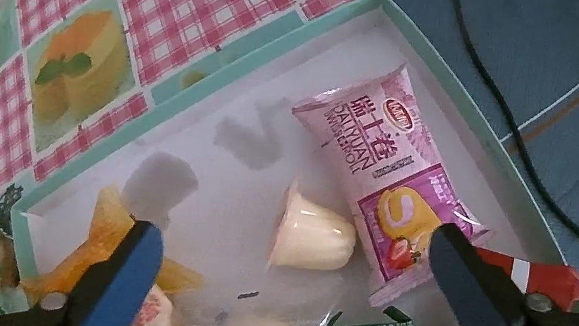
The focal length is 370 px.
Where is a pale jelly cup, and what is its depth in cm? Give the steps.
Position in the image: (310, 229)
Edge pixels: (278, 221), (356, 243)
Size in pixels = sqrt((356 - 278)^2 + (243 - 221)^2) = 81 px
True size ≈ 3.7 cm
Distance from the camera = focal length * true size / size in pixels = 370 * 3.7 / 81 = 16.9 cm
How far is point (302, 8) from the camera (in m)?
0.24
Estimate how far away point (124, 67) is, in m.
0.26
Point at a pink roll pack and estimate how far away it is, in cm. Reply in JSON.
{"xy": [381, 172], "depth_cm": 15.7}
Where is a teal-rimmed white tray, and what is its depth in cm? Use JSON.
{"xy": [334, 23], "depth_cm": 20.7}
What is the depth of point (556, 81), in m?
0.19
